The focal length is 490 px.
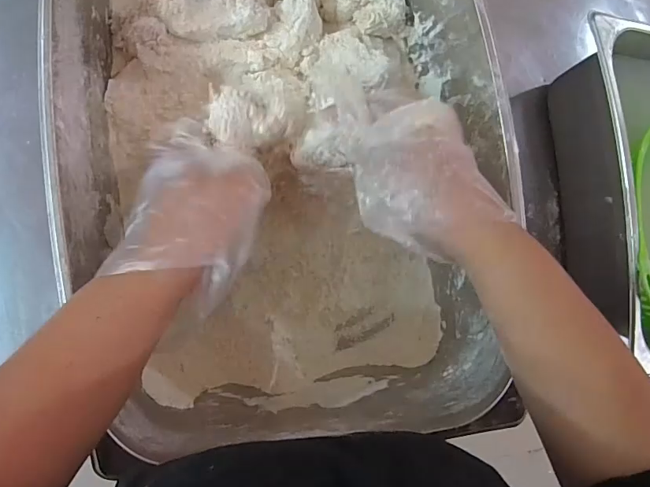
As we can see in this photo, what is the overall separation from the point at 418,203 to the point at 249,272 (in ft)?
0.66

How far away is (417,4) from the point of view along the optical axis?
0.41m

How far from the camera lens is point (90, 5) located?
0.35 m

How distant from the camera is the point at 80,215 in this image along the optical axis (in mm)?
307

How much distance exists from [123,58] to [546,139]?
44.6 centimetres

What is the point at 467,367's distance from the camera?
381 millimetres

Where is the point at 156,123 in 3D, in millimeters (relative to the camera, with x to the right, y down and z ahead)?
(-139, -104, 386)

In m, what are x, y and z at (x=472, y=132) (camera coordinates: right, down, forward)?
(0.116, -0.088, 0.363)

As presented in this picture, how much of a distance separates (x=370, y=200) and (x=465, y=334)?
18.3 centimetres

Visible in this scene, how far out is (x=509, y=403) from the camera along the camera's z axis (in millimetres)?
325

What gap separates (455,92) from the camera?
38.0 cm

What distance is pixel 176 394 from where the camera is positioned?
1.302 ft

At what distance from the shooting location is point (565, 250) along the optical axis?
19.39 inches

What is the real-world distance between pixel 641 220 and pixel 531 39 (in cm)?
25.0

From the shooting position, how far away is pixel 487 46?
0.32 m

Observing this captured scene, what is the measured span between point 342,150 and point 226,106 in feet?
0.27

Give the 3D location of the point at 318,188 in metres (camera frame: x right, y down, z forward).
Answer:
(-0.005, -0.040, 0.358)
